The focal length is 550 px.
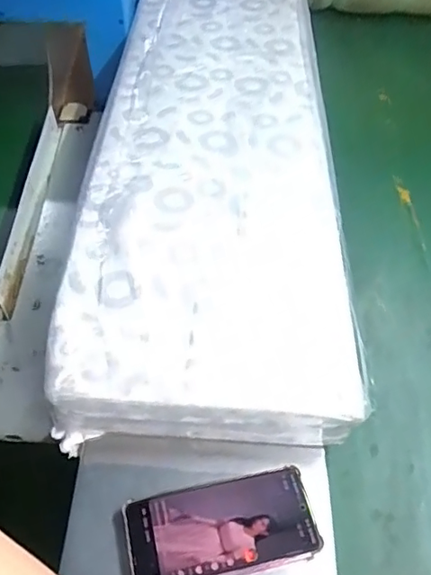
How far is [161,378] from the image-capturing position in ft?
1.63

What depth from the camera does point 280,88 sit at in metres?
0.82

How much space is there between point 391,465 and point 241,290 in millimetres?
234

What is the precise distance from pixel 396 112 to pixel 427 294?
0.93 metres

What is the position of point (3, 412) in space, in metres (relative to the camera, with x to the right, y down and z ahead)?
(-0.247, 0.145, 0.627)

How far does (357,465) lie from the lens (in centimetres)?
55.2

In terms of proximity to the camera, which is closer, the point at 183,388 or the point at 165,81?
the point at 183,388

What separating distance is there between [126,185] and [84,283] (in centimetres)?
15.4

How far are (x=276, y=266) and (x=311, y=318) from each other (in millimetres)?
75

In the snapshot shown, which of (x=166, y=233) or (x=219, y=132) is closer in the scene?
(x=166, y=233)

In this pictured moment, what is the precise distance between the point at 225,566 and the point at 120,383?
179 millimetres

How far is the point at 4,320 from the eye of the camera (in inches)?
27.72

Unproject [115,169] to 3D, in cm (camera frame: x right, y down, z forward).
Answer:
(-12.7, -14.9, 69.8)

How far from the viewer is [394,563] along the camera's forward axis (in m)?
0.50

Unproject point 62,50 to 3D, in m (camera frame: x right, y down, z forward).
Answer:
(-0.303, -0.467, 1.097)

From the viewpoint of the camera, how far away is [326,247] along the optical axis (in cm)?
61.2

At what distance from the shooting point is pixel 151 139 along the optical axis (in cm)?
73.8

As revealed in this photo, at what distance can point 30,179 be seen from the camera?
32.86 inches

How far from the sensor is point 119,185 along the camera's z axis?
0.67 m

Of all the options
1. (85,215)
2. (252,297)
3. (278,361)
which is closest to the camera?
(278,361)

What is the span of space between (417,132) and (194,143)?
100.2cm

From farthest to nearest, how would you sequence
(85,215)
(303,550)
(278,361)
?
(85,215), (278,361), (303,550)

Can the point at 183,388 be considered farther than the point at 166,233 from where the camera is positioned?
No
